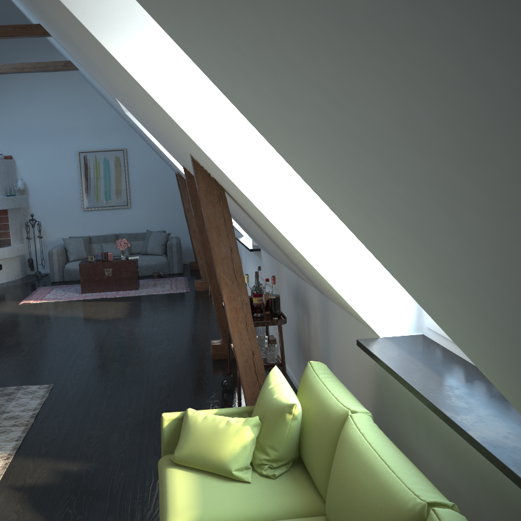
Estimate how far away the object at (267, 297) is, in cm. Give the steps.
Edge pixels: (267, 277), (268, 312)
Real span ≈ 25.2 cm
Apparent span = √((268 - 267)² + (312 - 277)²) = 35 px
Focal length ≈ 600 px
Distance = focal length · real span / apparent span = 600 · 25.2 / 35 = 432.0 cm
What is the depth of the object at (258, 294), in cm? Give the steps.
Edge pixels: (257, 271), (258, 318)
Real span ≈ 33.8 cm
Apparent span = √((258 - 257)² + (318 - 271)²) = 47 px
Distance = focal length · real span / apparent span = 600 · 33.8 / 47 = 431.5 cm
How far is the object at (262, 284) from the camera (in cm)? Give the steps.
Edge pixels: (259, 266), (265, 301)
Real span ≈ 27.6 cm
Apparent span = √((265 - 259)² + (301 - 266)²) = 36 px
Distance = focal length · real span / apparent span = 600 · 27.6 / 36 = 460.0 cm
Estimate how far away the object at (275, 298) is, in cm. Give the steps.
Edge pixels: (273, 275), (276, 317)
Real span ≈ 29.5 cm
Apparent span = √((276 - 273)² + (317 - 275)²) = 42 px
Distance = focal length · real span / apparent span = 600 · 29.5 / 42 = 421.4 cm
